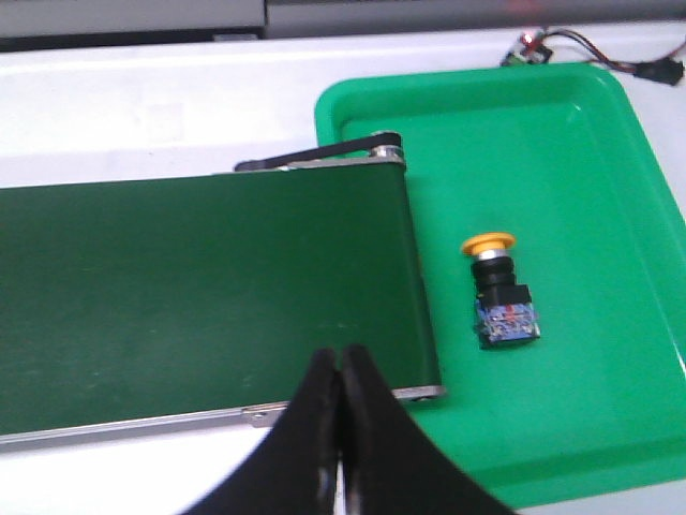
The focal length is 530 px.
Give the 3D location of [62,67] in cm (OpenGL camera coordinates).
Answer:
(-23.6, 15.2, -45.5)

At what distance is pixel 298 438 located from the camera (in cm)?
7.7

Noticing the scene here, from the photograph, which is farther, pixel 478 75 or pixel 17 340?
pixel 478 75

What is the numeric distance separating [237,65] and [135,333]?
0.27 meters

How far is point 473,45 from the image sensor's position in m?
0.50

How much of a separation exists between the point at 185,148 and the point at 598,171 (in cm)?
34.0

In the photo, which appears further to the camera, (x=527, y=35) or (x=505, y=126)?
(x=527, y=35)

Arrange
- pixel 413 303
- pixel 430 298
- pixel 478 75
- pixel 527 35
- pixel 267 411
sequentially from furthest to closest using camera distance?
pixel 527 35 > pixel 478 75 > pixel 430 298 > pixel 413 303 > pixel 267 411

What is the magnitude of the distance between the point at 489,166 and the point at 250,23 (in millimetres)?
245

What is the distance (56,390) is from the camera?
0.28 m

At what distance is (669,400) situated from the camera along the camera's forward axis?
36.2 cm

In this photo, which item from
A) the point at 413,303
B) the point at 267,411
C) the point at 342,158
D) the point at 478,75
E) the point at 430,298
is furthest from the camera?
the point at 478,75

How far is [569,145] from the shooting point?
0.45m

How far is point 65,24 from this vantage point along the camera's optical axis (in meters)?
0.45

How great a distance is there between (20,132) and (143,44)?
0.431ft

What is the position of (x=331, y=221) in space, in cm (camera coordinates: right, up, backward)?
(-0.5, 1.5, -33.2)

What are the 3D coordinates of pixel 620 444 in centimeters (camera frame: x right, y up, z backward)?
(18.2, -12.9, -34.5)

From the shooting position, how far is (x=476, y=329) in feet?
1.23

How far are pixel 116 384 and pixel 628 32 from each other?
54.0cm

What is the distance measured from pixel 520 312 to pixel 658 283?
125mm

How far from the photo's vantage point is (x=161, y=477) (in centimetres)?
32.0

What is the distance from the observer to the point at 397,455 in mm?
72

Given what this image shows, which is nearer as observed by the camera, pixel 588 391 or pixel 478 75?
pixel 588 391
